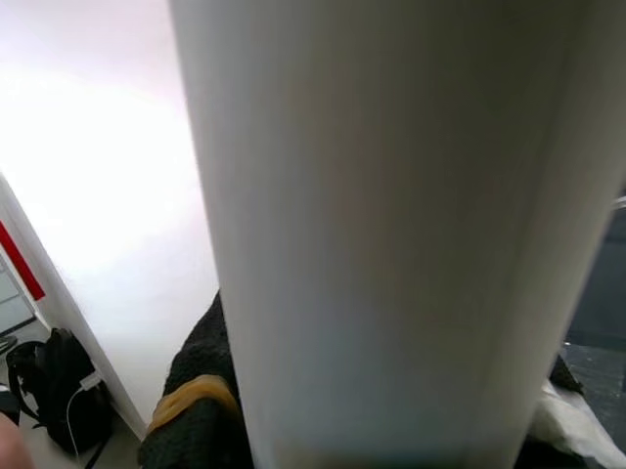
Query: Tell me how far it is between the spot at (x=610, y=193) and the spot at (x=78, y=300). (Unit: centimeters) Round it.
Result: 119 cm
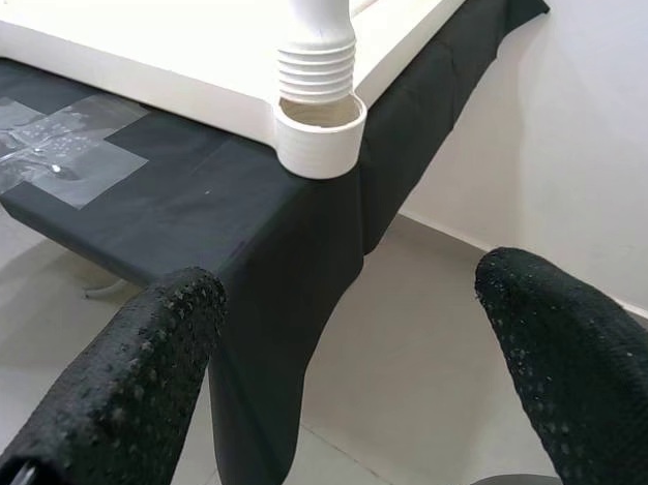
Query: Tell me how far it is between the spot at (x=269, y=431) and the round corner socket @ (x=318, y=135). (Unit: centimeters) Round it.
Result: 18 cm
